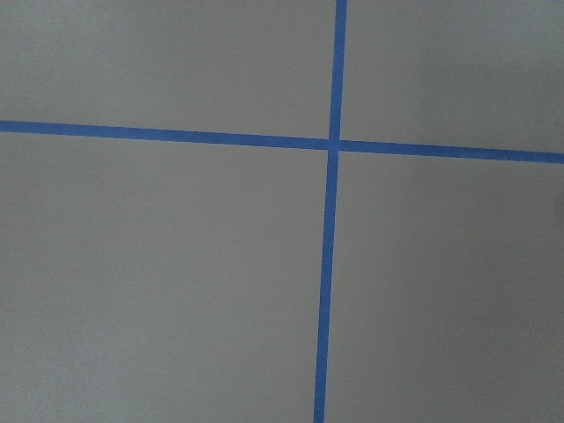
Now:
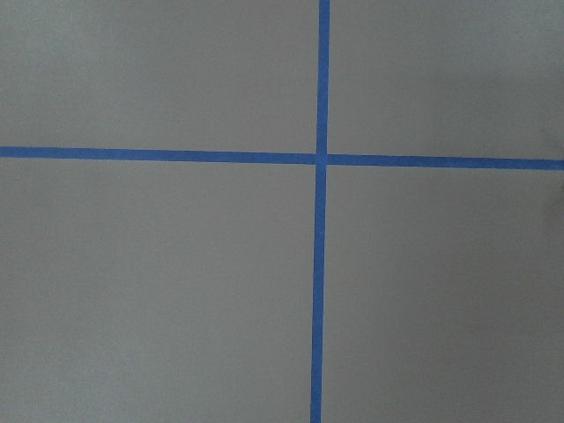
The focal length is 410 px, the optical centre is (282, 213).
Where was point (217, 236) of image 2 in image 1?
[224, 220]
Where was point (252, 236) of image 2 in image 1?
[261, 222]
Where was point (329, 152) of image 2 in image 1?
[342, 138]
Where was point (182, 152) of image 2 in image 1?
[191, 133]
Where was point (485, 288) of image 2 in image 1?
[494, 281]
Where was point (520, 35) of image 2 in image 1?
[538, 26]
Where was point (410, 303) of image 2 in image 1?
[418, 294]
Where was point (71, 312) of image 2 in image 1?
[71, 295]
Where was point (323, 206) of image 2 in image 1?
[334, 193]
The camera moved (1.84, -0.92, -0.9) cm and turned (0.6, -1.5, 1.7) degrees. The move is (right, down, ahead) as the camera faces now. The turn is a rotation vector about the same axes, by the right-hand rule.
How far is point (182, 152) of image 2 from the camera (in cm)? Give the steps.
Match in image 1: (191, 133)
Lens distortion: small
With the camera's turn undone = (191, 133) rotated by (-0.6, 1.5, -1.7) degrees = (200, 140)
Parallax in x = 200 - 182 = 18 px
Pixels from centre = 200 - 282 = -82 px
Depth = (focal length * move right - pixels from centre * move ahead) / parallax = (410 * 1.84 - (-82) * (-0.9)) / 18 = (754.4 - 73.8) / 18 = 680.6 / 18 = 37.8 cm
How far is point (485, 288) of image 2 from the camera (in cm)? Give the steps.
Match in image 1: (494, 281)
Lens distortion: small
With the camera's turn undone = (494, 281) rotated by (-0.6, 1.5, -1.7) degrees = (510, 280)
Parallax in x = 510 - 485 = 25 px
Pixels from centre = 510 - 282 = 228 px
Depth = (focal length * move right - pixels from centre * move ahead) / parallax = (410 * 1.84 - 228 * (-0.9)) / 25 = (754.4 - (-205.2)) / 25 = 959.6 / 25 = 38.4 cm
